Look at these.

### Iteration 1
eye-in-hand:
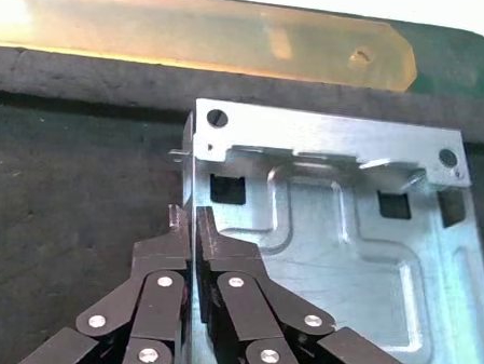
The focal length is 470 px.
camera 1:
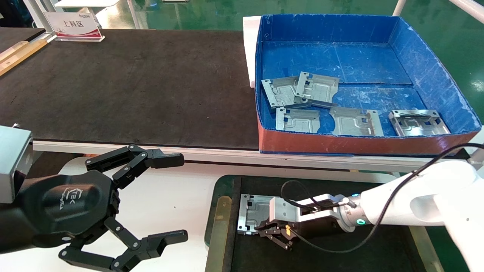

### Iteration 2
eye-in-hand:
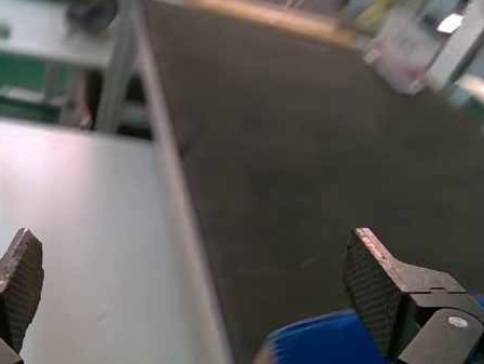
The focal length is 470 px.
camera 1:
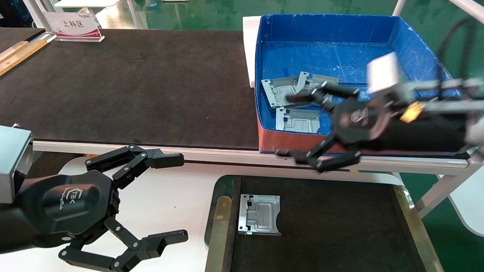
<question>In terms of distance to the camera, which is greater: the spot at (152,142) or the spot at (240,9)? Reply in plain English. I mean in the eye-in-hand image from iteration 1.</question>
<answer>The more distant is the spot at (240,9).</answer>
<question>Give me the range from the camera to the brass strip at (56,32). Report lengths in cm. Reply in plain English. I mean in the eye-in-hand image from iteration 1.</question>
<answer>About 20.5 cm.</answer>

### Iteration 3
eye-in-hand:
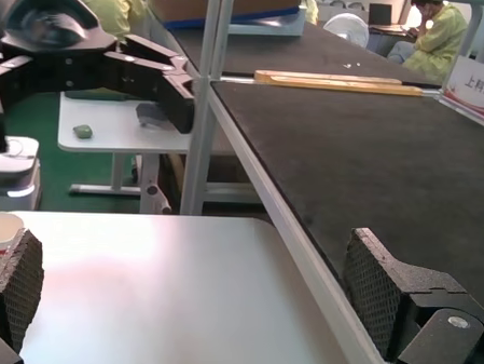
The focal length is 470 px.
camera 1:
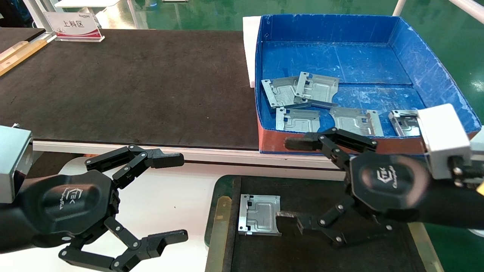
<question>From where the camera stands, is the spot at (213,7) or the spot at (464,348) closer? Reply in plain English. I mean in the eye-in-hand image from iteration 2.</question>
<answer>Going with the spot at (464,348).</answer>
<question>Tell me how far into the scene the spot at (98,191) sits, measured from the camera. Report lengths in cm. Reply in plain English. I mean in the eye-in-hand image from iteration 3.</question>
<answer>I'd estimate 252.7 cm.</answer>
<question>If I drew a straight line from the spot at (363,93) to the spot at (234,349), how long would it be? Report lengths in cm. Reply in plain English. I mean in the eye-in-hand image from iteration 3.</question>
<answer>About 71.0 cm, straight-line.</answer>
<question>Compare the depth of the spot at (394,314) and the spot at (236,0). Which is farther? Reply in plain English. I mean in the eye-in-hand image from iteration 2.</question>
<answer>The spot at (236,0) sits farther back.</answer>
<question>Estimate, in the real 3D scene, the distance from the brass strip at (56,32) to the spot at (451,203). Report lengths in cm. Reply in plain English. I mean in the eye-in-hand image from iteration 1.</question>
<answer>About 18.4 cm, straight-line.</answer>
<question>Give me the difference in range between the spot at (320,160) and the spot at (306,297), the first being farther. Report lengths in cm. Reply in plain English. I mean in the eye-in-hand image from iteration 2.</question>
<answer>About 21.7 cm further away.</answer>
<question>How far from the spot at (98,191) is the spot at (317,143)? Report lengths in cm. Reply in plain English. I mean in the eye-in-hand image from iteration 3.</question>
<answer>Approximately 192.9 cm.</answer>
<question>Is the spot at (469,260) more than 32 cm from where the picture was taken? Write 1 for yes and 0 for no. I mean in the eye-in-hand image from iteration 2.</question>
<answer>1</answer>
